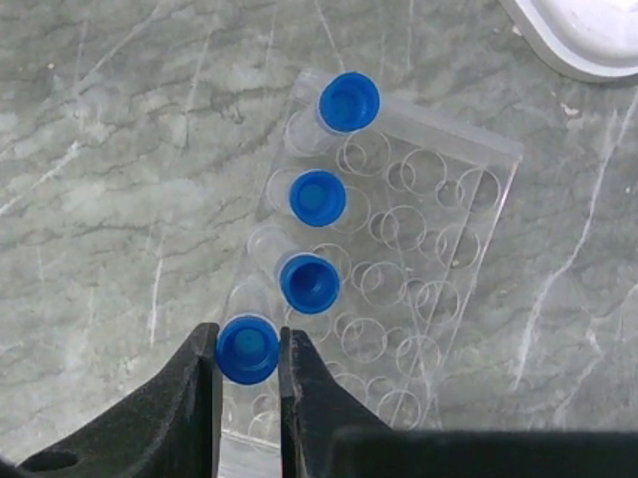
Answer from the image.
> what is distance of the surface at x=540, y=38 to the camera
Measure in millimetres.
The depth is 236 mm.
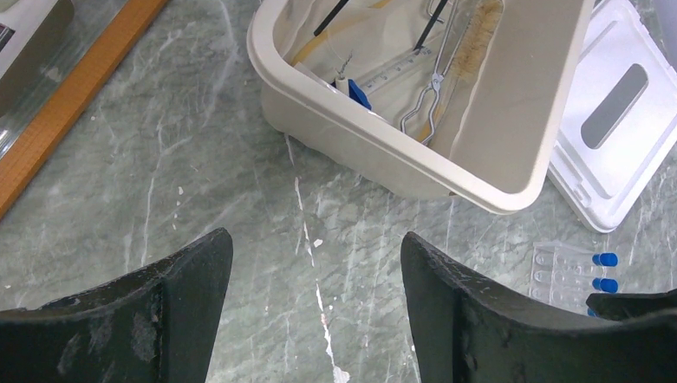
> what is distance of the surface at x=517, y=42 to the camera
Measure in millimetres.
The depth is 357 mm.
